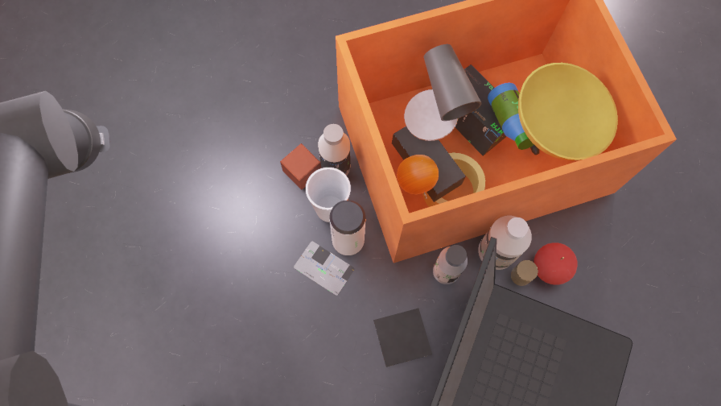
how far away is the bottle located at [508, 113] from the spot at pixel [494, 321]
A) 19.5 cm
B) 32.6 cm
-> B)
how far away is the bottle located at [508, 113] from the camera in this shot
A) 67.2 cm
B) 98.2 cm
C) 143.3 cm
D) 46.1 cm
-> B)
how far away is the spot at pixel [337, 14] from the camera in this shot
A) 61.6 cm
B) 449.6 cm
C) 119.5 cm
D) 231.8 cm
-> C)
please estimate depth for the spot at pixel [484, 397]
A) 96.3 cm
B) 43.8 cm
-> A)
